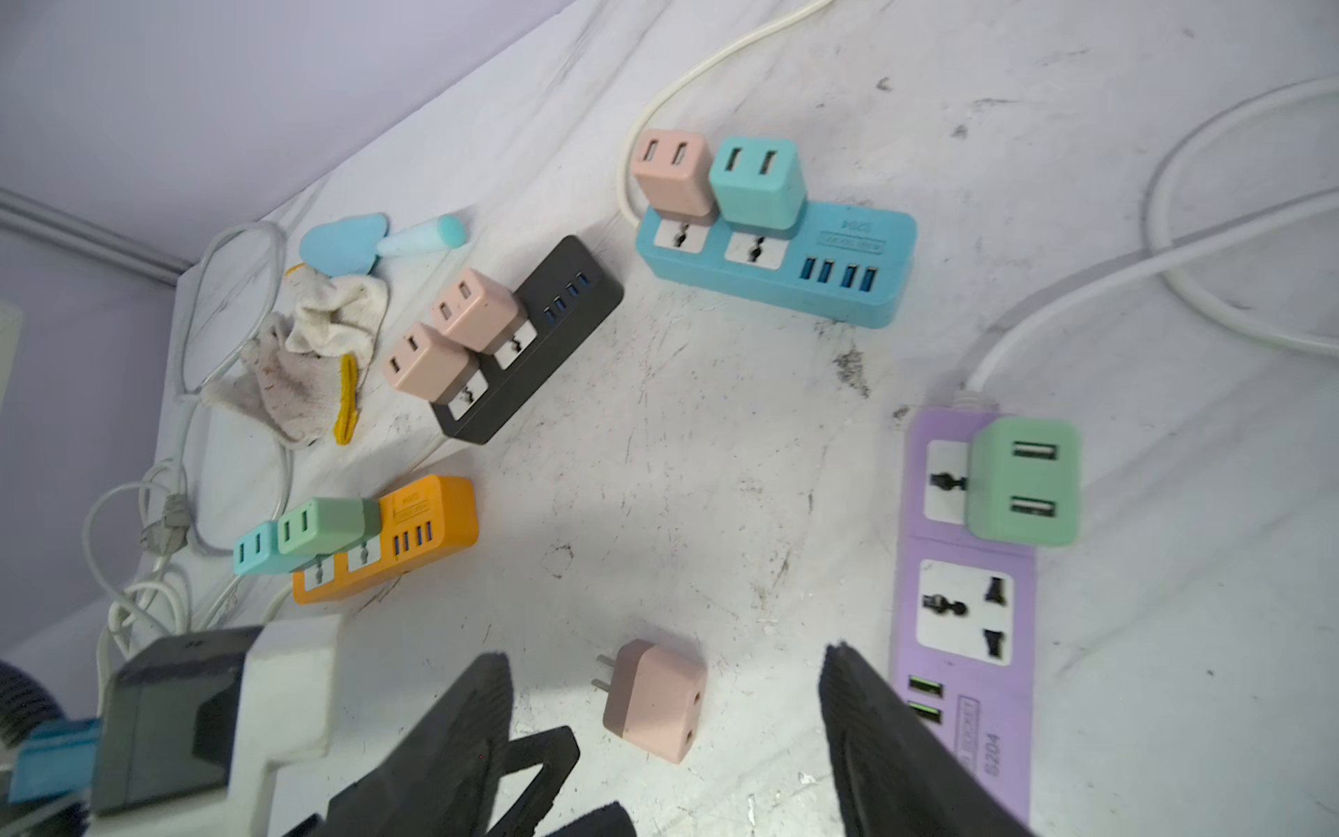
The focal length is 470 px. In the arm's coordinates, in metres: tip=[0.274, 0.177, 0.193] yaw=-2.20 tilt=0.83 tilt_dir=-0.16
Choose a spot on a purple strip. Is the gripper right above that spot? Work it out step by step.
Purple strip: pixel (1016, 688)
Going straight down, the gripper lands at: (803, 586)
Error right in the picture ≈ 0.084 m
Error up in the picture ≈ -0.030 m
Picture right, in the arm's axes = (cos(yaw), sin(yaw)) = (cos(-2.20), sin(-2.20)) = (-0.589, -0.808)
Picture up, in the arm's axes = (-sin(yaw), cos(yaw)) = (0.808, -0.589)
Move = error right · picture right + error up · picture up = 0.084 · (-0.589, -0.808) + (-0.030) · (0.808, -0.589) = (-0.074, -0.050) m
Target = tip + move = (0.274, 0.177) + (-0.074, -0.050) = (0.200, 0.127) m
Length of the move = √((-0.074)² + (-0.050)²) = 0.089 m
Lined up (within 0.02 m)? 0.089 ≥ 0.02, so no
